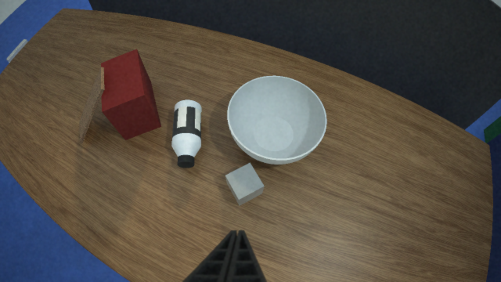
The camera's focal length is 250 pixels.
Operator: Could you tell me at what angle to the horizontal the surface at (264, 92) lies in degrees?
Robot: 60 degrees.
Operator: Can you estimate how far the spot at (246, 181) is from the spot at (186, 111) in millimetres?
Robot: 168 mm.
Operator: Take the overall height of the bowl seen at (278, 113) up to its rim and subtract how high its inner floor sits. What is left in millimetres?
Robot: 70 mm.
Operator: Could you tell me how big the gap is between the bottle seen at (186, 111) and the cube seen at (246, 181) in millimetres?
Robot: 62 mm.
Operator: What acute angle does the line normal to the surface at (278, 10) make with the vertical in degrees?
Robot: 90 degrees.
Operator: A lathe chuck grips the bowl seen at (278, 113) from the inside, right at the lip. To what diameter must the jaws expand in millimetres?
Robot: 168 mm.
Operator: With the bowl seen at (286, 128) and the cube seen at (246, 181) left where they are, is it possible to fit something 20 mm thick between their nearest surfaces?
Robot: Nope.
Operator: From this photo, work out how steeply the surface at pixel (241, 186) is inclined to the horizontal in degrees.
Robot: 0 degrees.
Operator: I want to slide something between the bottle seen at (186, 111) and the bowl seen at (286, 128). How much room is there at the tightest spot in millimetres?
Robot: 57 mm.
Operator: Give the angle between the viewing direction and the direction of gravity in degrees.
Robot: 27 degrees.
